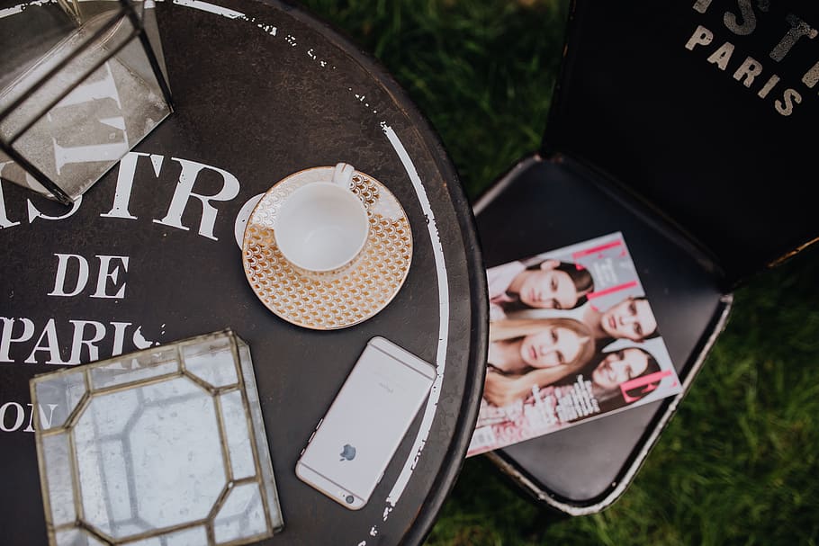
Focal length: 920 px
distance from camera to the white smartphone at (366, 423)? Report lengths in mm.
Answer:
801 mm, roughly.
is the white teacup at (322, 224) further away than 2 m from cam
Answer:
No
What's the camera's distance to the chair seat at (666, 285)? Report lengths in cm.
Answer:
Somewhere near 103.1 cm.
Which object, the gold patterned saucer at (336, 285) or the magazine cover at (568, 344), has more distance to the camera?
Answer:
The magazine cover is deeper.
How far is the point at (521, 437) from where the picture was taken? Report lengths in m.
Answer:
It's about 0.980 m away.
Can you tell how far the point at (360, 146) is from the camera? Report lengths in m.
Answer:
Estimated at 0.866 m.
